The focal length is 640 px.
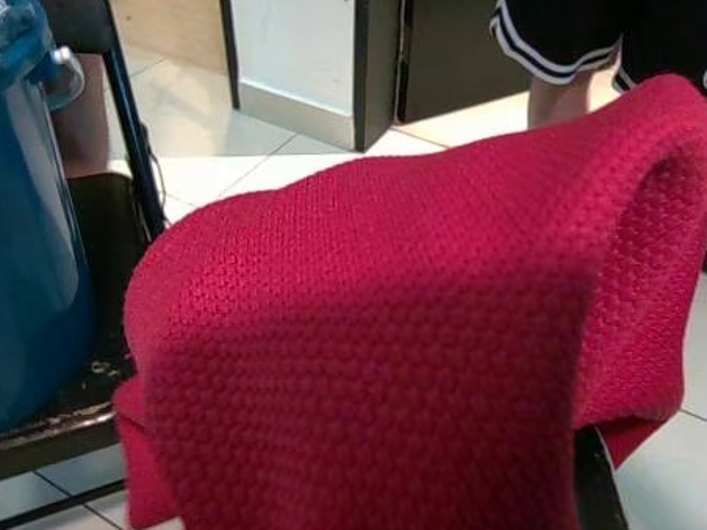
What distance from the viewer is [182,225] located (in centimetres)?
9.0

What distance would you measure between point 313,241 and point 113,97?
73.9 centimetres

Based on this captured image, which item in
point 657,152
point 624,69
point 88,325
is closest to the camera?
point 657,152

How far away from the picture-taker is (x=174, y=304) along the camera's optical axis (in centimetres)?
7.2

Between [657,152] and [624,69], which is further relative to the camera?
[624,69]

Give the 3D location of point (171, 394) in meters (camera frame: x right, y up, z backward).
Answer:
(-0.019, -0.013, -0.069)

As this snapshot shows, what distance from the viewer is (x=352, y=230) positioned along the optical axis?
2.82 inches

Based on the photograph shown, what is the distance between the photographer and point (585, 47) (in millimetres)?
840

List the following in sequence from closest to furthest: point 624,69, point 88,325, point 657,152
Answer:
point 657,152, point 88,325, point 624,69

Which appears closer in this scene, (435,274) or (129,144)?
(435,274)

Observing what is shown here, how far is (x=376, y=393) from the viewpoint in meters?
0.062

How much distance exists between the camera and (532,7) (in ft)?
2.703

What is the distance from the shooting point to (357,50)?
142.6 centimetres

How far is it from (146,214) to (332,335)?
75.1 centimetres

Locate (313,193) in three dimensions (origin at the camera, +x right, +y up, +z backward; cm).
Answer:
(-0.5, 1.0, -8.6)

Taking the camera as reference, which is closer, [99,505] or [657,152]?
[657,152]

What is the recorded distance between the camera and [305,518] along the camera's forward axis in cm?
6.4

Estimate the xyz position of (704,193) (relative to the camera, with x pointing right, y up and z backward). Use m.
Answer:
(0.038, 0.008, -0.066)

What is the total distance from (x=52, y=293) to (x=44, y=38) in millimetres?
208

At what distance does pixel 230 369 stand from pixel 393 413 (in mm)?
18

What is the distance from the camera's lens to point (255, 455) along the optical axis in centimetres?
6.7
